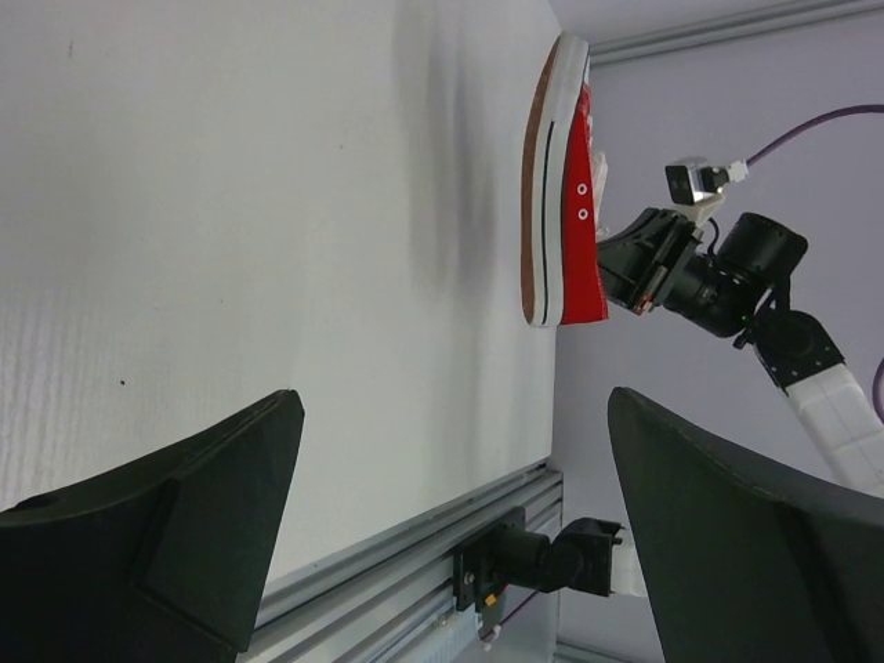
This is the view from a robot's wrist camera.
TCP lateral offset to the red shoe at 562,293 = 4 inches to the right
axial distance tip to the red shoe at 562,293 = 10 inches
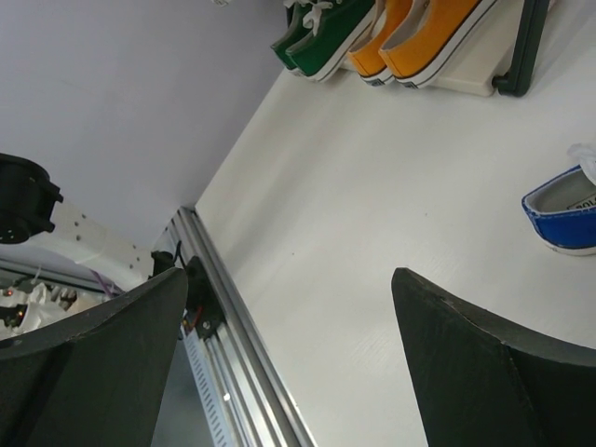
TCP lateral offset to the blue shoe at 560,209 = 9 inches to the right
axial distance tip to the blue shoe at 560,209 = 5 inches
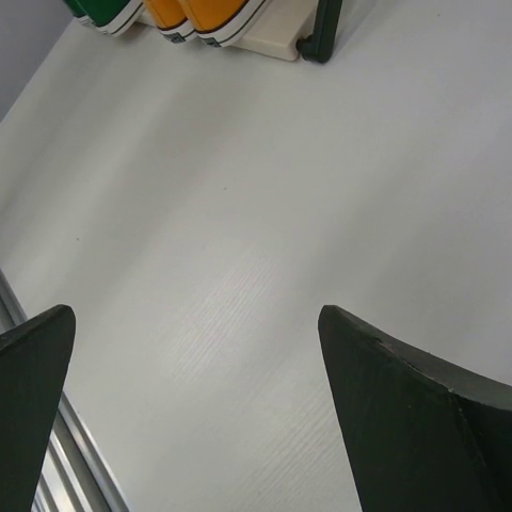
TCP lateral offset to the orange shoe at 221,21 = 1 inch to the right
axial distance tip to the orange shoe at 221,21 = 16 inches
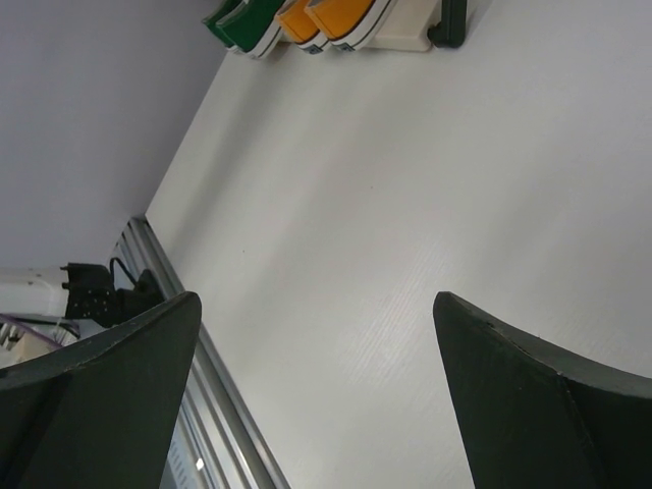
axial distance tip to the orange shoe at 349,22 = 16 inches
